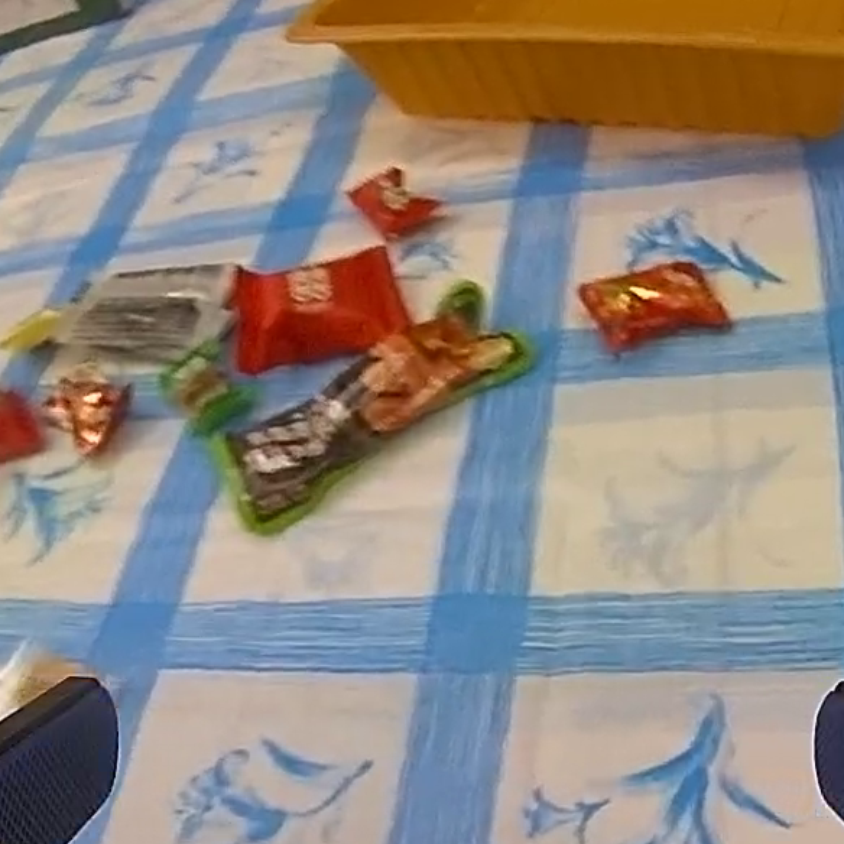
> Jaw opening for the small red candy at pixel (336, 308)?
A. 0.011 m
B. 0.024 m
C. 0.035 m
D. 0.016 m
C.
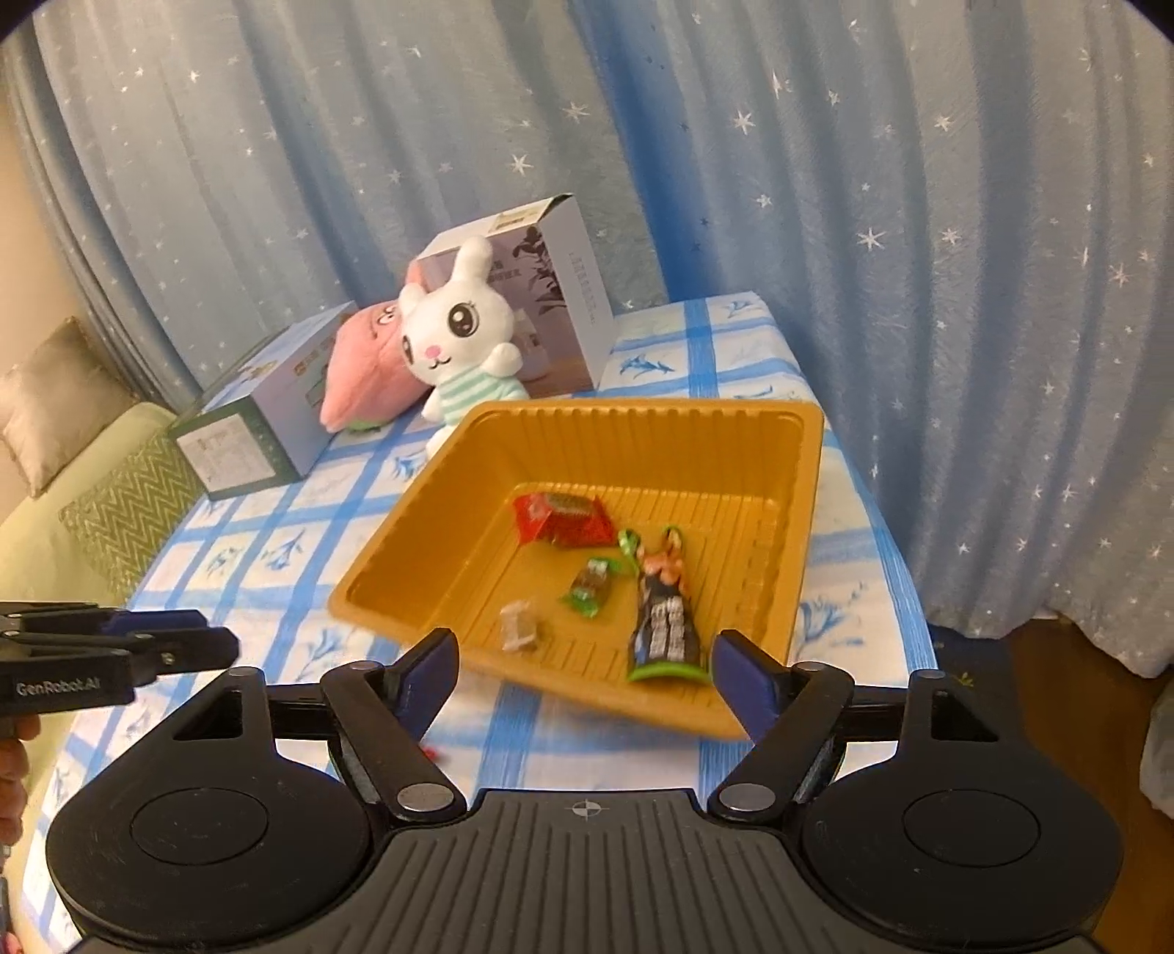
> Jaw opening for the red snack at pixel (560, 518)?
0.036 m
